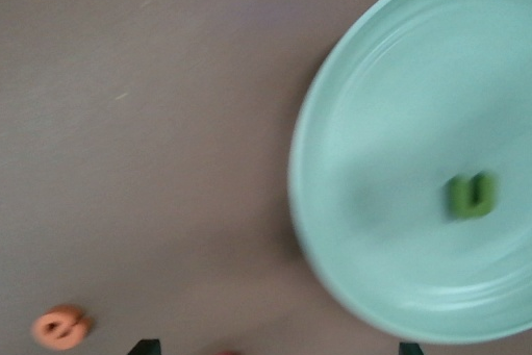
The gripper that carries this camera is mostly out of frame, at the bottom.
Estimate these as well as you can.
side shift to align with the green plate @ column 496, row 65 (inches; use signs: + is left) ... -4
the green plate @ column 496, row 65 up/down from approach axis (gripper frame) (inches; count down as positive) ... -5
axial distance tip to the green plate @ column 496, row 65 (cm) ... 5
